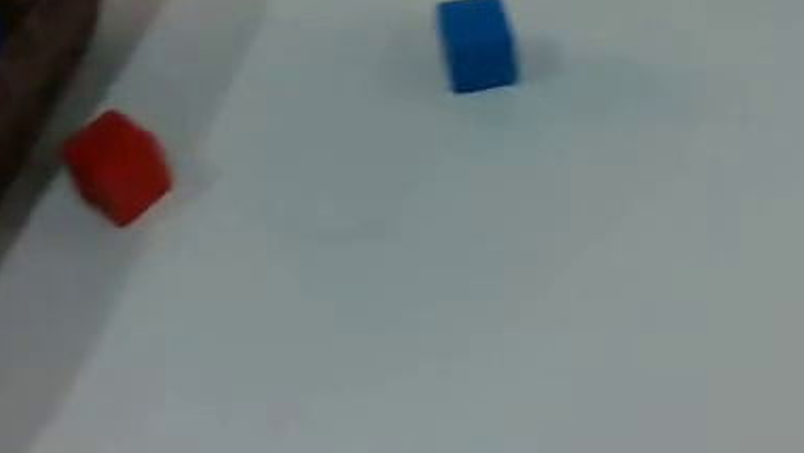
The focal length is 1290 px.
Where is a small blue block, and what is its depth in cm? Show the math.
Position in the image: (474, 43)
Endpoints: (443, 50), (514, 38)
Span in pixels = sqrt((514 - 443)^2 + (50 - 38)^2) = 72 px
Actual span ≈ 3.0 cm
Depth = focal length * actual span / span in pixels = 1290 * 3.0 / 72 = 53.8 cm
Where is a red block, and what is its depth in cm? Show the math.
Position in the image: (117, 168)
Endpoints: (84, 124), (151, 206)
Span in pixels = sqrt((151 - 84)^2 + (206 - 124)^2) = 106 px
Actual span ≈ 4.1 cm
Depth = focal length * actual span / span in pixels = 1290 * 4.1 / 106 = 49.9 cm
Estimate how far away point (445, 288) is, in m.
0.48
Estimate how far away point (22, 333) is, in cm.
48.3
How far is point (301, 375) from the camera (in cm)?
46.2
